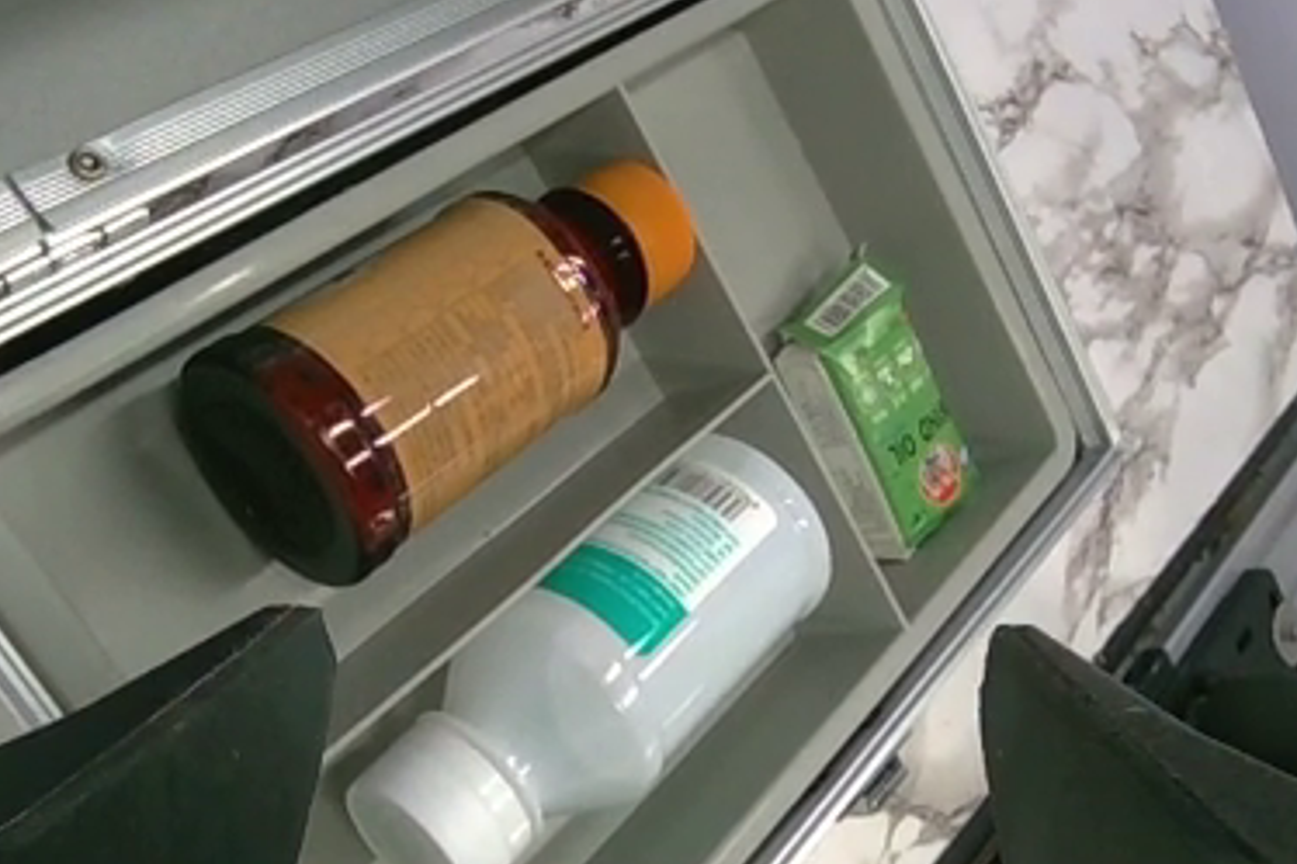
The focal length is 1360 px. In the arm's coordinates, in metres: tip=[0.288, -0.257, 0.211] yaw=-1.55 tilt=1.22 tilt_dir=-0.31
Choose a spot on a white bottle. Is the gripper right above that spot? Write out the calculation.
White bottle: at (601, 671)
Where the gripper would land: (89, 724)
Offset right in the image ~ 0.047 m
Offset up in the image ~ 0.006 m
Image right, in the arm's axes = (cos(yaw), sin(yaw)) = (cos(-1.55), sin(-1.55)) = (0.021, -1.000)
Image up, in the arm's axes = (-sin(yaw), cos(yaw)) = (1.000, 0.021)
Move = offset right * image right + offset up * image up = 0.047 * (0.021, -1.000) + 0.006 * (1.000, 0.021) = (0.007, -0.047) m
Goal = tip + move = (0.288, -0.257) + (0.007, -0.047) = (0.295, -0.304) m
Length of the move = sqrt(0.007**2 + (-0.047)**2) = 0.048 m
Lined up (within 0.02 m)? 0.048 >= 0.02, so no
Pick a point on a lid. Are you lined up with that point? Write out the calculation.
Lid: at (438, 817)
Where the gripper would land: (89, 724)
Offset right in the image ~ 0.022 m
Offset up in the image ~ -0.018 m
Image right, in the arm's axes = (cos(yaw), sin(yaw)) = (cos(-1.55), sin(-1.55)) = (0.021, -1.000)
Image up, in the arm's axes = (-sin(yaw), cos(yaw)) = (1.000, 0.021)
Move = offset right * image right + offset up * image up = 0.022 * (0.021, -1.000) + (-0.018) * (1.000, 0.021) = (-0.018, -0.022) m
Goal = tip + move = (0.288, -0.257) + (-0.018, -0.022) = (0.270, -0.279) m
Length of the move = sqrt((-0.018)**2 + (-0.022)**2) = 0.028 m
Lined up (within 0.02 m)? 0.028 >= 0.02, so no
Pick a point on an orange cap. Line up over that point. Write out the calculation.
Orange cap: at (632, 192)
Where the gripper would land: (89, 724)
Offset right in the image ~ 0.056 m
Offset up in the image ~ 0.098 m
Image right, in the arm's axes = (cos(yaw), sin(yaw)) = (cos(-1.55), sin(-1.55)) = (0.021, -1.000)
Image up, in the arm's axes = (-sin(yaw), cos(yaw)) = (1.000, 0.021)
Move = offset right * image right + offset up * image up = 0.056 * (0.021, -1.000) + 0.098 * (1.000, 0.021) = (0.099, -0.054) m
Goal = tip + move = (0.288, -0.257) + (0.099, -0.054) = (0.387, -0.311) m
Length of the move = sqrt(0.099**2 + (-0.054)**2) = 0.113 m
Lined up before moving (within 0.02 m)? 0.113 >= 0.02, so no
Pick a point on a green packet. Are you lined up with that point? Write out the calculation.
Green packet: at (854, 369)
Where the gripper would land: (89, 724)
Offset right in the image ~ 0.133 m
Offset up in the image ~ 0.081 m
Image right, in the arm's axes = (cos(yaw), sin(yaw)) = (cos(-1.55), sin(-1.55)) = (0.021, -1.000)
Image up, in the arm's axes = (-sin(yaw), cos(yaw)) = (1.000, 0.021)
Move = offset right * image right + offset up * image up = 0.133 * (0.021, -1.000) + 0.081 * (1.000, 0.021) = (0.084, -0.131) m
Goal = tip + move = (0.288, -0.257) + (0.084, -0.131) = (0.372, -0.388) m
Length of the move = sqrt(0.084**2 + (-0.131)**2) = 0.156 m
Lined up (within 0.02 m)? 0.156 >= 0.02, so no
